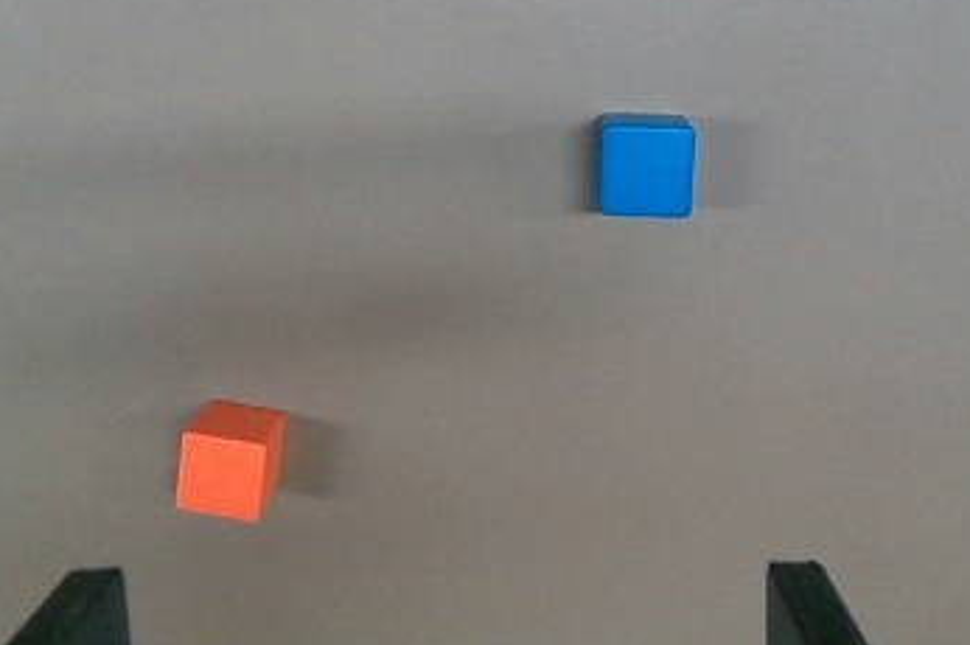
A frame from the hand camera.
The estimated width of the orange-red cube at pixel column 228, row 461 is 5.8 cm.
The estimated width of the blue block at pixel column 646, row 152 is 4.9 cm.
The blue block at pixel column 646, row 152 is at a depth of 57.9 cm.
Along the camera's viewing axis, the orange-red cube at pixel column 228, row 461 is 62.5 cm out.
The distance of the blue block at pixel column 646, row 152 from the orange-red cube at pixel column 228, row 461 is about 29.8 cm.
